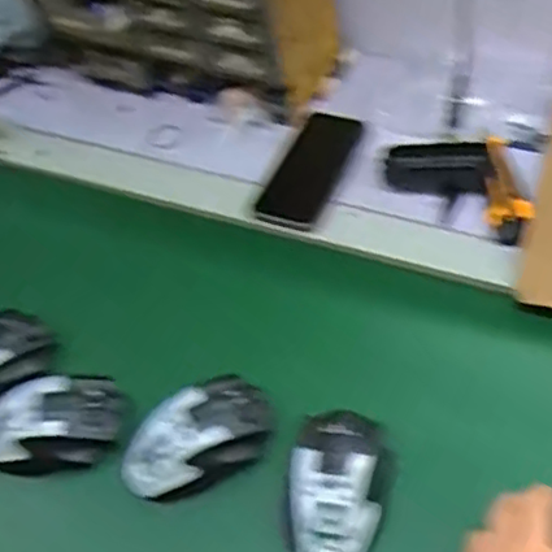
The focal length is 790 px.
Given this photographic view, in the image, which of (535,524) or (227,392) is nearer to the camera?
(535,524)

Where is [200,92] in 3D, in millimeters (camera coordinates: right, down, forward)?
(-86, -209, 895)

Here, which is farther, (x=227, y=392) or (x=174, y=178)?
(x=174, y=178)

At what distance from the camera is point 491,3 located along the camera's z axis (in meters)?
0.859

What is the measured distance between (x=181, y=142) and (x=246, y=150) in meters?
0.073

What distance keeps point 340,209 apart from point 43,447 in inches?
13.60

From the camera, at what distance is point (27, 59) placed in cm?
93.5

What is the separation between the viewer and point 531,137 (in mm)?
819

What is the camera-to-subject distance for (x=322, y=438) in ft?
2.107

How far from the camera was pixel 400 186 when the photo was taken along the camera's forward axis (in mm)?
783

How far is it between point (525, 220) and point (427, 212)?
9.6 cm

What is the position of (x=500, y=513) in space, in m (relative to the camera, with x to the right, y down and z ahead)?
(0.149, 0.157, 0.521)

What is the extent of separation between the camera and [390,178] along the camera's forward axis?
30.85 inches

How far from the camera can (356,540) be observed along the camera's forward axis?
57.7cm

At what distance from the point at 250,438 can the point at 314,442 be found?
0.052m

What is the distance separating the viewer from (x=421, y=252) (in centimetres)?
74.4

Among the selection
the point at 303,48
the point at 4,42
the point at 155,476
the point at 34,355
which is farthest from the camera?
the point at 4,42

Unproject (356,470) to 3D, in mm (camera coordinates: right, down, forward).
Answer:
(59, 142, 582)

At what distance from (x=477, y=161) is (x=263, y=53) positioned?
24.8 cm

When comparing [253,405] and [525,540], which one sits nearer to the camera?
[525,540]

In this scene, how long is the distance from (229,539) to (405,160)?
399mm

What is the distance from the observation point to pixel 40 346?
73.8cm

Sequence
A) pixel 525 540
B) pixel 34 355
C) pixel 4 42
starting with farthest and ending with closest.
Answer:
pixel 4 42 > pixel 34 355 > pixel 525 540
